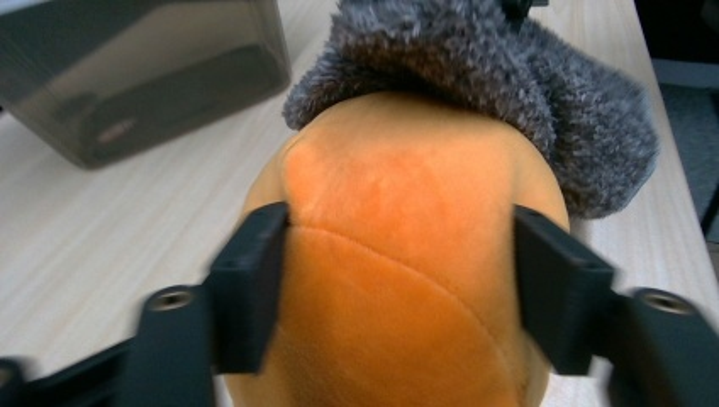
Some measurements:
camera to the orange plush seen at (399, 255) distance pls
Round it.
0.08 m
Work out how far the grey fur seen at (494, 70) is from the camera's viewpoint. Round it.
0.10 m
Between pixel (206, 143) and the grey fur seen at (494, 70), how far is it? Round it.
0.26 m
